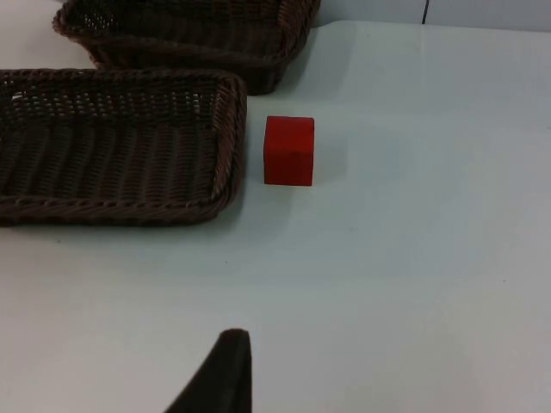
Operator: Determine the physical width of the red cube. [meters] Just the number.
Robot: 0.046
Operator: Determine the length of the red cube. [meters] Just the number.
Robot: 0.066
